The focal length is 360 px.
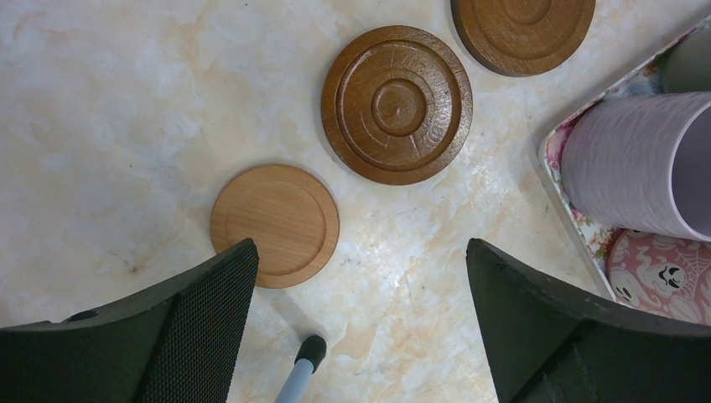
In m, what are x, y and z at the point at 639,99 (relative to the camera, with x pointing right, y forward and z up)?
(0.196, 0.253, 0.072)

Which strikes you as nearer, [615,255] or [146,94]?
[146,94]

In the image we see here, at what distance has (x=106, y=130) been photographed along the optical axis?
0.772ft

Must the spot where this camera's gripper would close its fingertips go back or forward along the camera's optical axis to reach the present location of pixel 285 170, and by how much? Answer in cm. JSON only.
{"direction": "forward", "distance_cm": 10.5}

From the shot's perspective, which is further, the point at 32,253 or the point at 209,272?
the point at 32,253

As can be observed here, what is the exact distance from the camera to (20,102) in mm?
225

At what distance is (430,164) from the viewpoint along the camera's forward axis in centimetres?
26.6

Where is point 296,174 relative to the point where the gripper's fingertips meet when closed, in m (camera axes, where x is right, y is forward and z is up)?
(-0.046, 0.107, 0.039)

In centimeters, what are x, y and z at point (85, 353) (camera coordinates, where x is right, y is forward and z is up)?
(-4.3, 5.5, -2.4)

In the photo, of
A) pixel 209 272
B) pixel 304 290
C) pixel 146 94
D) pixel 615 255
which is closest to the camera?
pixel 209 272

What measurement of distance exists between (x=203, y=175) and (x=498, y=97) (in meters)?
0.225

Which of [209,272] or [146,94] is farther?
[146,94]

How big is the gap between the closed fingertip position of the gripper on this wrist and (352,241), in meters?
0.127

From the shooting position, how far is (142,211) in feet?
0.810

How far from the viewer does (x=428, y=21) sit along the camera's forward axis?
10.21 inches

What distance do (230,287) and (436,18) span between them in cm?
23.5

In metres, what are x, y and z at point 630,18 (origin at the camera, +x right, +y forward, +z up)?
(0.215, 0.285, 0.145)

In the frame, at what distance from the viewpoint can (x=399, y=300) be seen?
0.289 m

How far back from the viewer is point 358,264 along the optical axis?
0.279 metres

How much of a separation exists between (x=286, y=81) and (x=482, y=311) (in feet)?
0.643

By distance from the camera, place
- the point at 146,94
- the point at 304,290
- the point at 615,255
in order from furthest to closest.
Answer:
the point at 615,255 > the point at 304,290 > the point at 146,94

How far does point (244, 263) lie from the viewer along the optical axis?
13.2 centimetres

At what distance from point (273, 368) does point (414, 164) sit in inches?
7.49

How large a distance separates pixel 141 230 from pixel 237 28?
5.98 inches

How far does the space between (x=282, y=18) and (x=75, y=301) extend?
242 mm

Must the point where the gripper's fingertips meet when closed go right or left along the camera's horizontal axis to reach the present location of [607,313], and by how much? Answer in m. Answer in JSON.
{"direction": "right", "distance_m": 0.052}

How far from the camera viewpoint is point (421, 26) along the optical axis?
0.850ft
